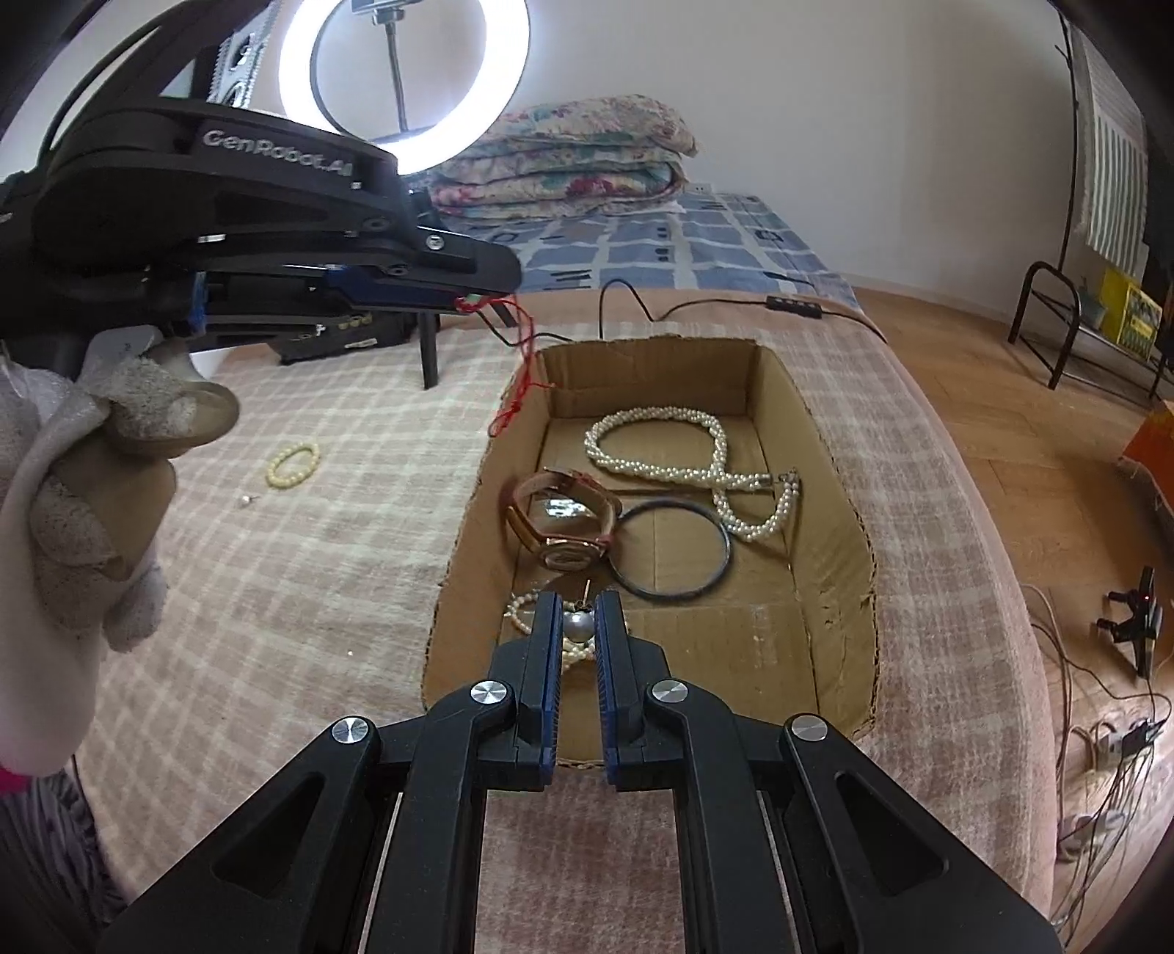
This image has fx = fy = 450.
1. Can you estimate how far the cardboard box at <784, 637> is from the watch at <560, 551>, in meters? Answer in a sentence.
The segment joining the watch at <560, 551> and the cardboard box at <784, 637> has a length of 0.119 m.
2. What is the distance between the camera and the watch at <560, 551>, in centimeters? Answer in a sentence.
The watch at <560, 551> is at a depth of 22.5 cm.
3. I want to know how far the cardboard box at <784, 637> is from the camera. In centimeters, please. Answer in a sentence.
The cardboard box at <784, 637> sits 19.2 cm from the camera.
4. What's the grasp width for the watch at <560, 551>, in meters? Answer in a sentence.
A grasp on the watch at <560, 551> requires a jaw opening of about 0.060 m.
